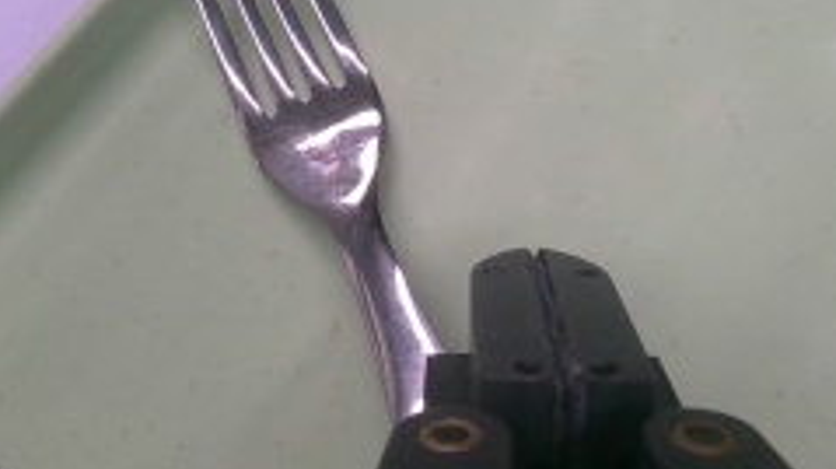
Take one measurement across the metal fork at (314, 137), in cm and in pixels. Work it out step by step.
Actual size ≈ 2.3 cm
Edges: (260, 160), (383, 109)
Size in pixels = √((383 − 260)² + (160 − 109)²) = 133 px
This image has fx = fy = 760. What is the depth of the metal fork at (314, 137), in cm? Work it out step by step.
Distance from the camera = focal length × actual size / size in pixels = 760 × 2.3 / 133 = 13.1 cm
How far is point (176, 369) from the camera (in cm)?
12.3
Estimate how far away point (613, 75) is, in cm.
13.5
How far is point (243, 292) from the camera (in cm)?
12.6
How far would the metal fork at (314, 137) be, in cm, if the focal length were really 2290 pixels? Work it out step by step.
Distance from the camera = focal length × actual size / size in pixels = 2290 × 2.3 / 133 = 39.6 cm
